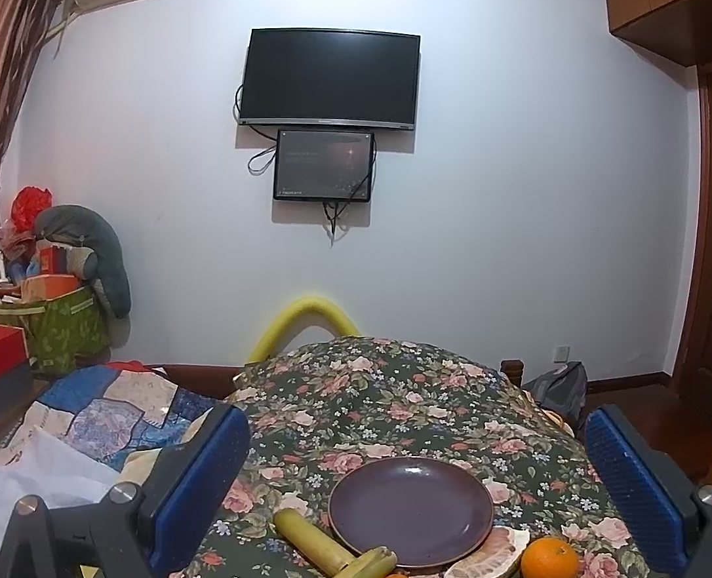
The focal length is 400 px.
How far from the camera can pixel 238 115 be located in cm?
150.1

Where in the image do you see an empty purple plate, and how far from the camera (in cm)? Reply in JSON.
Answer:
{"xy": [411, 510], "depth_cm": 43.3}

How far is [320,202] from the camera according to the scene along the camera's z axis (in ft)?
5.470

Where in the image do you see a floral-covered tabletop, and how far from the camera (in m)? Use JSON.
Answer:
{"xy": [417, 396], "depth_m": 0.796}

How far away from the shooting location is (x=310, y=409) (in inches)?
29.01

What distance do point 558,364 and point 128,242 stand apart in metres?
2.202

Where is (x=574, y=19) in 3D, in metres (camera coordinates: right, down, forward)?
(1.065, -1.420, 1.519)

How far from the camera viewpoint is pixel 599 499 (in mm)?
428

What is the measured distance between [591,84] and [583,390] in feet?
4.998

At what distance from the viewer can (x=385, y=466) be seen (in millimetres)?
505

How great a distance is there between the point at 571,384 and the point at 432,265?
2.716 feet

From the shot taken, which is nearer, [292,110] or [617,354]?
[292,110]

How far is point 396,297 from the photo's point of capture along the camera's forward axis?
5.779 ft

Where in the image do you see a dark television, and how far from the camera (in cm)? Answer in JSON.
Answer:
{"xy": [329, 77], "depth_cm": 148.9}

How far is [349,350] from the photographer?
3.038 ft

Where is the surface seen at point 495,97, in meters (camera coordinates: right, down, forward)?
(0.606, -0.874, 1.604)

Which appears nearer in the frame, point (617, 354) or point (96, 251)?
point (96, 251)

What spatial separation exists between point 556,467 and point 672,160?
2167mm

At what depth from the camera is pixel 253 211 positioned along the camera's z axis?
1.654 m

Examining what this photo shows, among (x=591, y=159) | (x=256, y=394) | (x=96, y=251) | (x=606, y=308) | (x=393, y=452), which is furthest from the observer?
(x=606, y=308)
